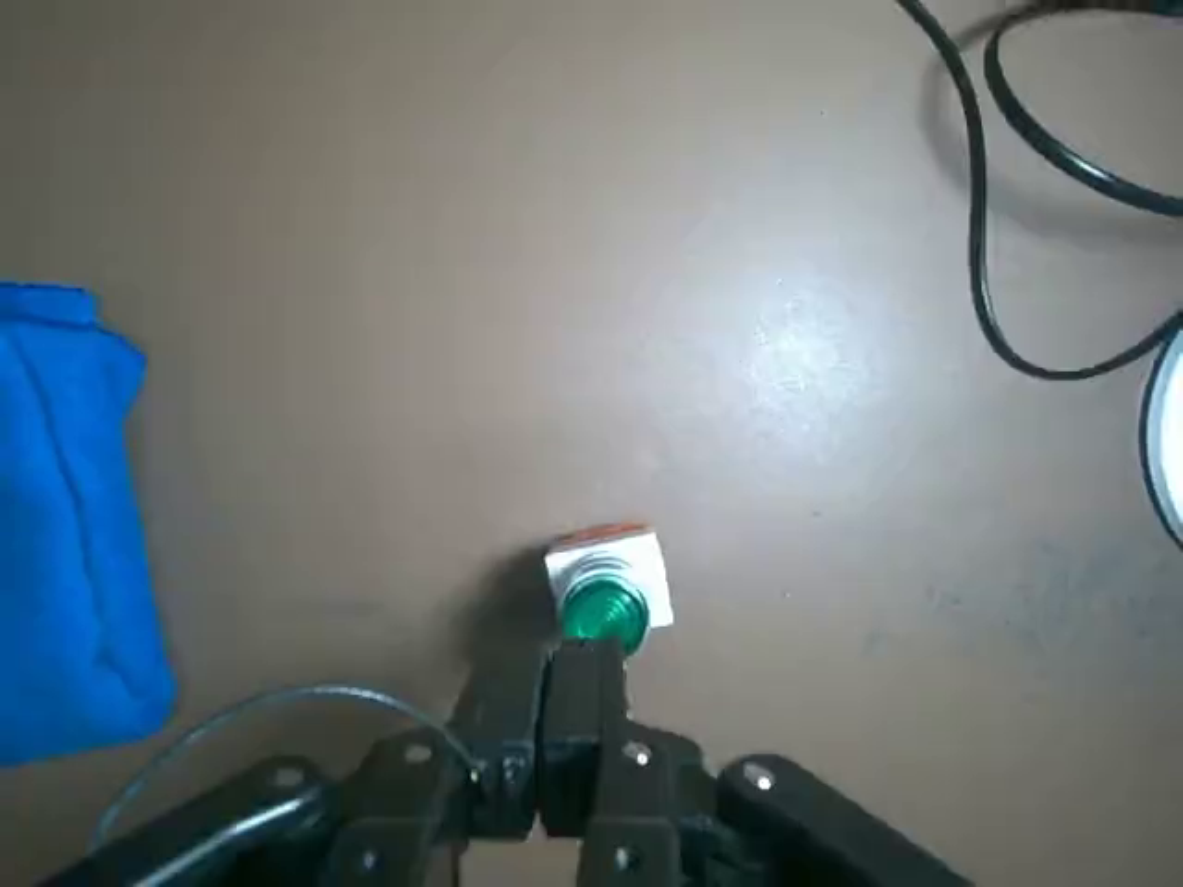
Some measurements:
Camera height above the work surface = 271 mm.
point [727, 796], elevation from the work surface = 177 mm.
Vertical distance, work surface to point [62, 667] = 30 mm.
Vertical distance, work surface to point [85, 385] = 20 mm.
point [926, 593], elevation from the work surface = 0 mm.
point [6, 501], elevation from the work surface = 30 mm.
